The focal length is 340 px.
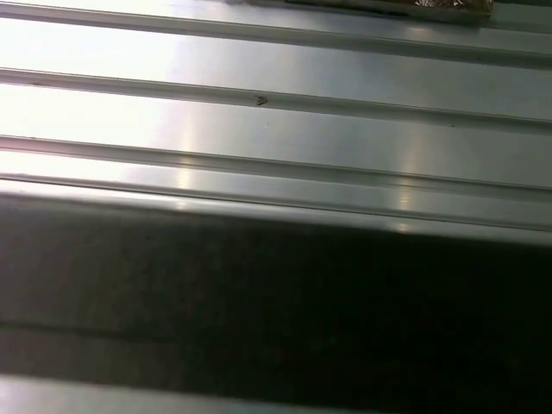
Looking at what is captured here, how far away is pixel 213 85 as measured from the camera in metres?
0.20

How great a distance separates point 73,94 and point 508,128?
259mm

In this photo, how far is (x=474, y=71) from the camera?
204mm

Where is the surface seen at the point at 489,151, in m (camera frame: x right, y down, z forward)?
(0.126, -0.035, 0.198)

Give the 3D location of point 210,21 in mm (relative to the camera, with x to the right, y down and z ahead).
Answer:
(-38, -113, 204)

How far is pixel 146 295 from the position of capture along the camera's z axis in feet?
0.45

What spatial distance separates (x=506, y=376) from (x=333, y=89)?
16.4 cm

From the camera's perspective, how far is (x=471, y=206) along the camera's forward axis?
19.0cm

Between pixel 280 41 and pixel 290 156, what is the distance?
7.1 centimetres

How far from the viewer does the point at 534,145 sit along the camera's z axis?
199mm

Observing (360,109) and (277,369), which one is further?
(360,109)

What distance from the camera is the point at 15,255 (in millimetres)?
182

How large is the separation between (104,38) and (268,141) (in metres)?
0.12

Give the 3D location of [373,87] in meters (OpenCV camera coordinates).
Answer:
(0.059, -0.073, 0.203)

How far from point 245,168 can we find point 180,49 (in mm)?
82

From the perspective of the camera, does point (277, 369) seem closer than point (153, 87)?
Yes

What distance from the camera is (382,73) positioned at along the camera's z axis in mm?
204

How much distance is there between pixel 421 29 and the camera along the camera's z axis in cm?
20.4

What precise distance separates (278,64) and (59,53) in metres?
0.13

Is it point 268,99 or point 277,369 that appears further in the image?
point 268,99

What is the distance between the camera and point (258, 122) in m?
0.20
